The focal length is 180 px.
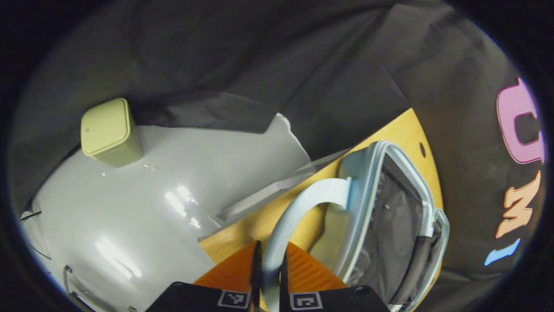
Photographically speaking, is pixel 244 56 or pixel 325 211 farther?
pixel 244 56

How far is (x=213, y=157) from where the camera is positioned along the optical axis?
71.8 cm

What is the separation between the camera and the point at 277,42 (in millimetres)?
432

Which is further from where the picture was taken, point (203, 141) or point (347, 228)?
point (203, 141)

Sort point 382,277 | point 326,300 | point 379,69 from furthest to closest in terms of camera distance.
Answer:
1. point 379,69
2. point 382,277
3. point 326,300

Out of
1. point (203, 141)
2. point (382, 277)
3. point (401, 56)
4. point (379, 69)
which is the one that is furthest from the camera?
point (203, 141)

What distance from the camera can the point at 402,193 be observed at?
21.3 centimetres

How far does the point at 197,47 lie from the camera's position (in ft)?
1.050

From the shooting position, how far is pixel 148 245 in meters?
0.475

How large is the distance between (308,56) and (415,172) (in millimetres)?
555

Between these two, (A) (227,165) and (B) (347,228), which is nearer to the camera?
(B) (347,228)

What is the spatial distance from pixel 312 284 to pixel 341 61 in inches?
30.07

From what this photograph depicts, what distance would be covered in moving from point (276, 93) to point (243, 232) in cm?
67.3

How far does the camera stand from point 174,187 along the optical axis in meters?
0.606

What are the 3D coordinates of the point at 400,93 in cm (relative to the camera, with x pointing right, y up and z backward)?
(46.2, 28.1, -53.2)

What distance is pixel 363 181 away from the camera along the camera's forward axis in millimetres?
132

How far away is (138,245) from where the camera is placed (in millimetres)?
453

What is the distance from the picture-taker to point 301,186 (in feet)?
0.537

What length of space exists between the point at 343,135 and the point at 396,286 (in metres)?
0.743

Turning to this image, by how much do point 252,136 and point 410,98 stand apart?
707mm

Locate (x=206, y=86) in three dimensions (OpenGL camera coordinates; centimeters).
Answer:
(-21.8, 25.2, -49.7)

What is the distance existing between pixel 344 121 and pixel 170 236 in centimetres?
91.0

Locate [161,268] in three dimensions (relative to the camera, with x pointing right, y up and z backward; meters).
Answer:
(-0.456, -0.480, -0.462)
